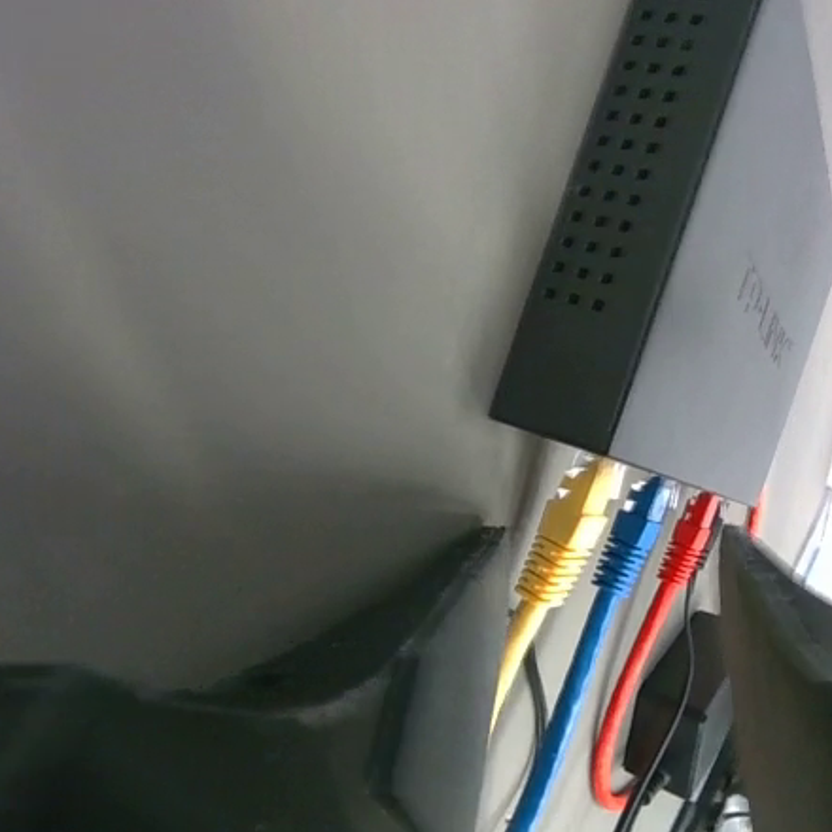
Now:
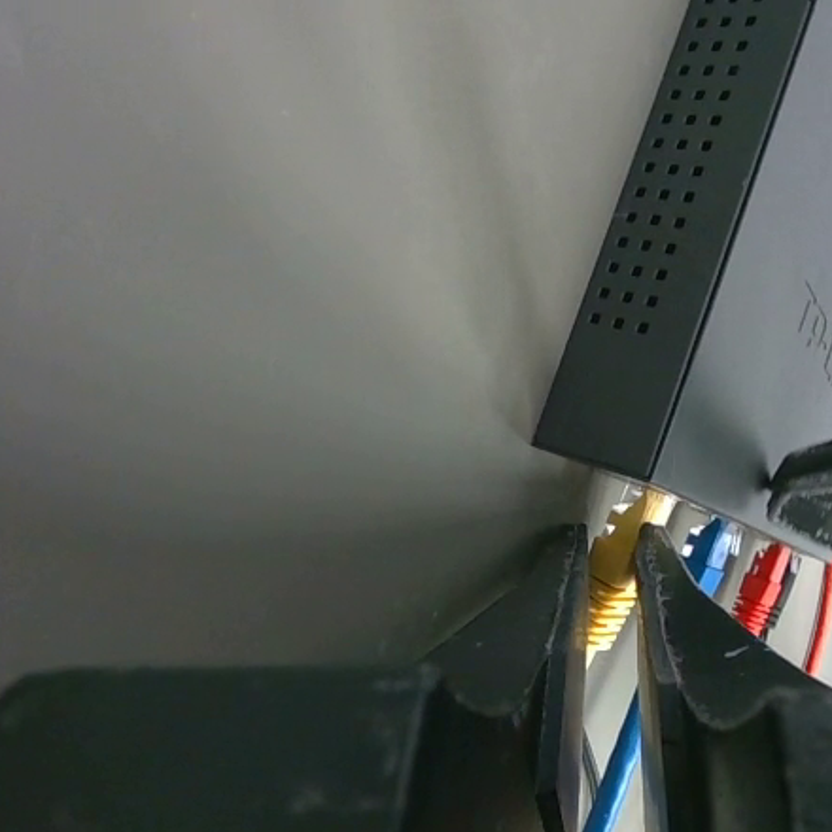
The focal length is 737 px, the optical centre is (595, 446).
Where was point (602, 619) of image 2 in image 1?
[554, 578]
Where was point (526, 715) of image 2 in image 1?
on the gripper
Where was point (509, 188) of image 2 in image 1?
[470, 172]
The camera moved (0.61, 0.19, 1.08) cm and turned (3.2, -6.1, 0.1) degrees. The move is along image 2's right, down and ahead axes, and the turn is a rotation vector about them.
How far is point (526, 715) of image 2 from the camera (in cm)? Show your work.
Match in image 1: it moves with the camera, so can't triangulate
Estimated depth ≈ 6.0 cm
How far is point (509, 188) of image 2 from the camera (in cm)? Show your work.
Match in image 1: (470, 172)
Lens distortion: small
Without the rotation = (470, 172) rotated by (-3.2, 6.1, -0.1) degrees = (551, 221)
Disparity in x = 551 - 509 = 42 px
Pixels from centre = 551 - 595 = -44 px
Depth = (focal length · move right - pixels from centre · move ahead) / disparity = (737 · 0.61 - (-44) · 1.08) / 42 = (449.57 - (-47.52)) / 42 = 497.09 / 42 = 11.8 cm
